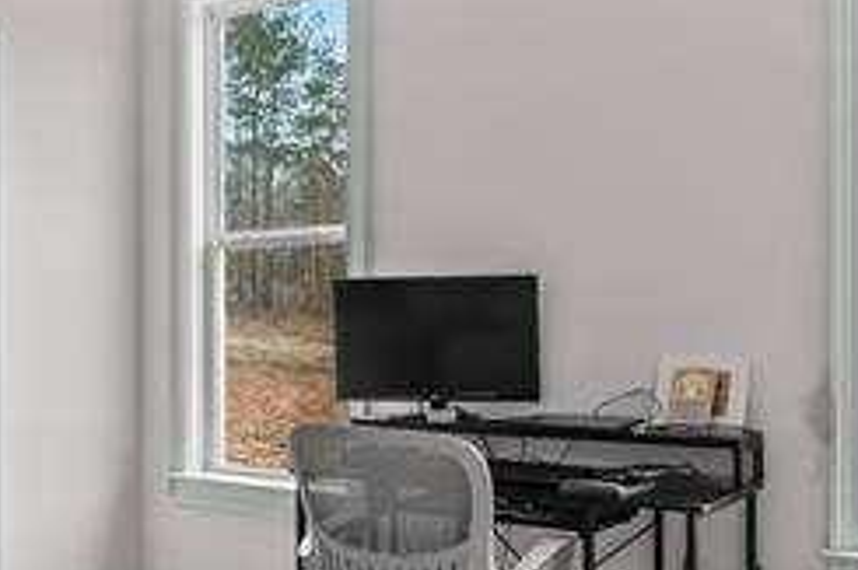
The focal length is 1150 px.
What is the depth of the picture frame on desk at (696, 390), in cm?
311.8
